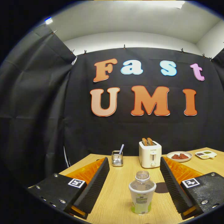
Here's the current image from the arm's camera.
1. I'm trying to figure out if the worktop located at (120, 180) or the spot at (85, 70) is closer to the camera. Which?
The worktop located at (120, 180).
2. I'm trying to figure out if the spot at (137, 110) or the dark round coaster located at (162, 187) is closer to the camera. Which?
The dark round coaster located at (162, 187).
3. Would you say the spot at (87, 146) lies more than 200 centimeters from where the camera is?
No.
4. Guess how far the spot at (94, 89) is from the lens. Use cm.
97.5 centimeters.
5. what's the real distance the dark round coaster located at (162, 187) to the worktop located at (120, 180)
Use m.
0.203 meters.
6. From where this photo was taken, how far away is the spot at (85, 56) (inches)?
44.0 inches.
